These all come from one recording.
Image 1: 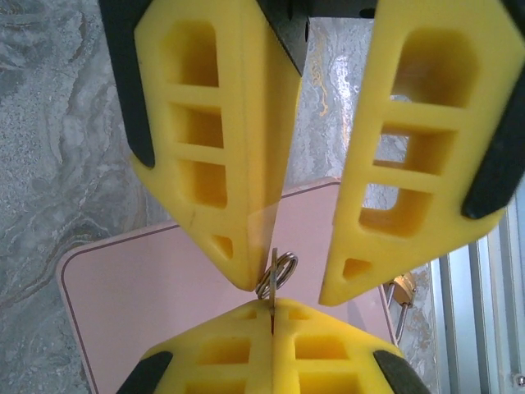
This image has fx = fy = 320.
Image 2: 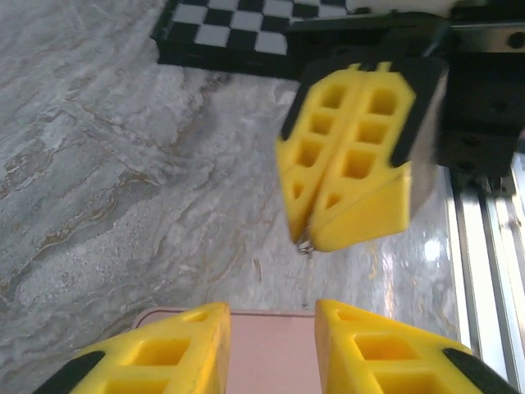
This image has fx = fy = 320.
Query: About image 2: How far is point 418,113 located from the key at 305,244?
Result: 60 mm
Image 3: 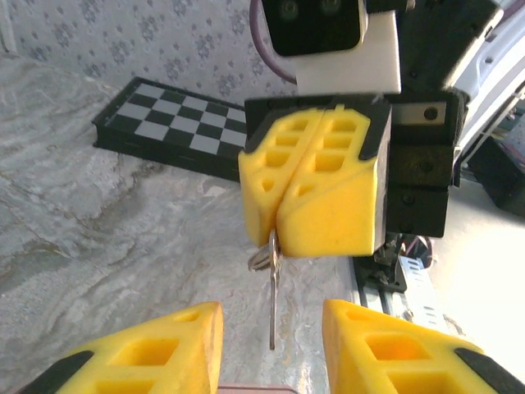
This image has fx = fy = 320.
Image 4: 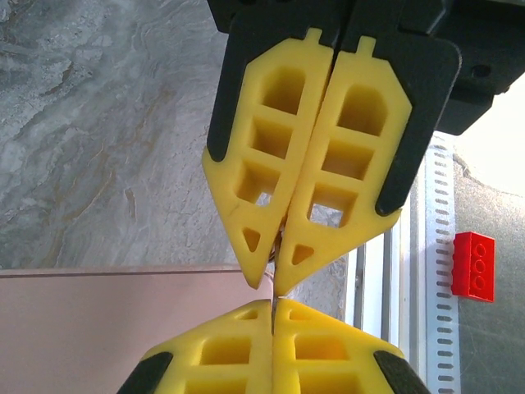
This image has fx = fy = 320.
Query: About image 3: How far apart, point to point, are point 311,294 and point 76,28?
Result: 685 mm
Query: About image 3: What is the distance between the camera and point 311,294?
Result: 386 mm
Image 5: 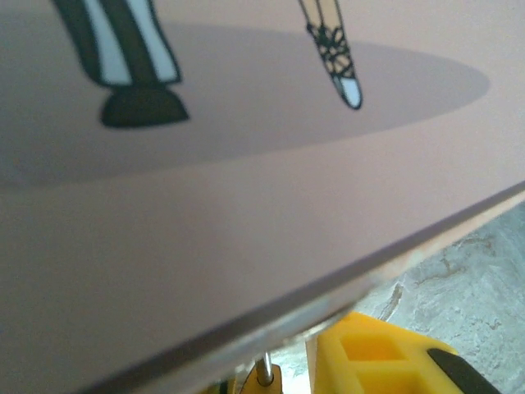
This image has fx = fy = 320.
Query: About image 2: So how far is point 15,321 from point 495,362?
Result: 433 mm
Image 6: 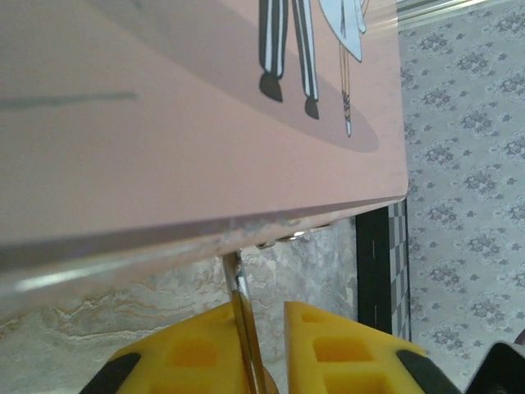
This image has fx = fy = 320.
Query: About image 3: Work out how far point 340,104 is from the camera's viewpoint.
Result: 139 mm
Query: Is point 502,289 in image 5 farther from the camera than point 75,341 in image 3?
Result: no
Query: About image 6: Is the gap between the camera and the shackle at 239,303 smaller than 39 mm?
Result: no
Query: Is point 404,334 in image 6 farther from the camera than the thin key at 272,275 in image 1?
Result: yes
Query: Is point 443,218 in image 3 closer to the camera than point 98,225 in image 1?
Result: yes
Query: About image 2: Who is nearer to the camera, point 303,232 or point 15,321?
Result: point 303,232
